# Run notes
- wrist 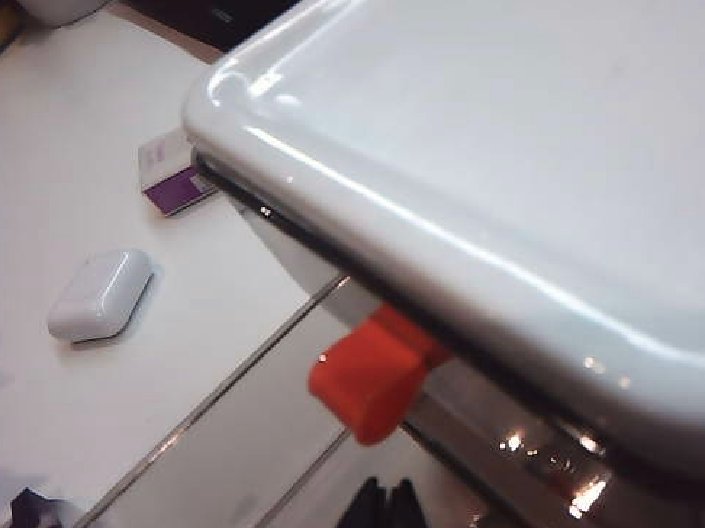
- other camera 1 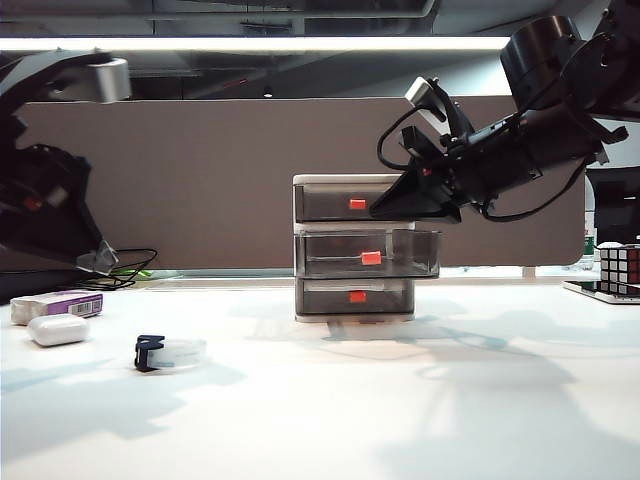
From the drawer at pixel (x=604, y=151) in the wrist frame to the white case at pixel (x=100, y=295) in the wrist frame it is 330mm.
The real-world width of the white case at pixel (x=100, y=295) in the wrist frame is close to 57mm.
